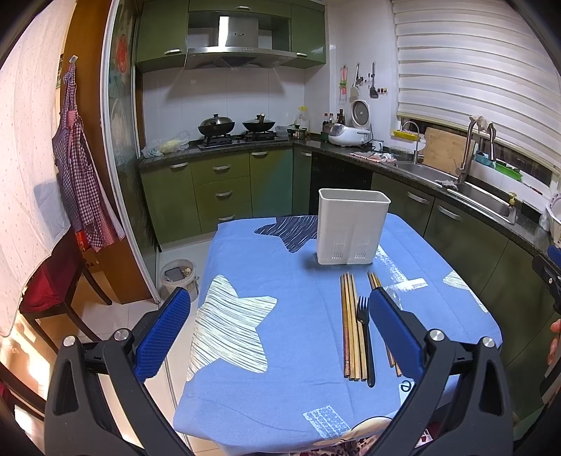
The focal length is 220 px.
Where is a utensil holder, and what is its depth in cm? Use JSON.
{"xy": [352, 228], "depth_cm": 42.0}
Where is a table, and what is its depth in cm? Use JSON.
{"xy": [281, 403], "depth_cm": 21.5}
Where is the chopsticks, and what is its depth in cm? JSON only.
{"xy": [351, 333], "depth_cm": 31.0}
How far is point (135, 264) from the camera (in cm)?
104.0
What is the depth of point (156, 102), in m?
1.520
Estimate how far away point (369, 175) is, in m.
1.120
